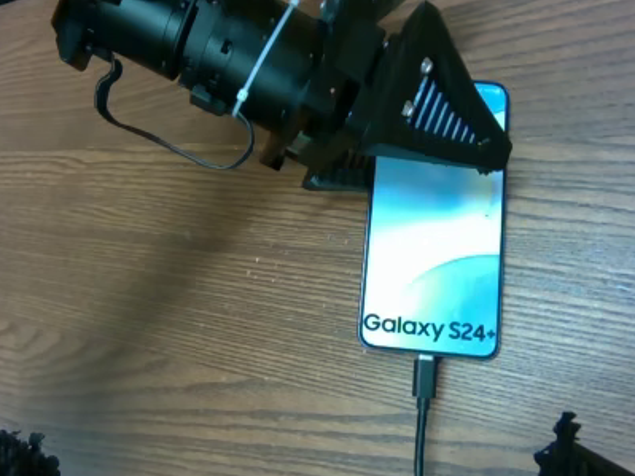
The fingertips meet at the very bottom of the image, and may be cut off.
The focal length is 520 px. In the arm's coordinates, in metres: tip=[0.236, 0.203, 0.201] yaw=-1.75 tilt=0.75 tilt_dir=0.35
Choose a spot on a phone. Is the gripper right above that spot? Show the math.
Phone: at (433, 236)
Where the gripper would land: (457, 408)
Gap right in the picture ≈ -0.006 m
Gap up in the picture ≈ 0.096 m
Picture right, in the arm's axes = (cos(yaw), sin(yaw)) = (cos(-1.75), sin(-1.75)) = (-0.178, -0.984)
Picture up, in the arm's axes = (-sin(yaw), cos(yaw)) = (0.984, -0.178)
Move = gap right × picture right + gap up × picture up = -0.006 × (-0.178, -0.984) + 0.096 × (0.984, -0.178) = (0.096, -0.011) m
New position = tip + move = (0.236, 0.203) + (0.096, -0.011) = (0.332, 0.192) m
Length of the move = √(0.096² + (-0.011)²) = 0.097 m
Lined up (within 0.02 m)? 0.097 ≥ 0.02, so no
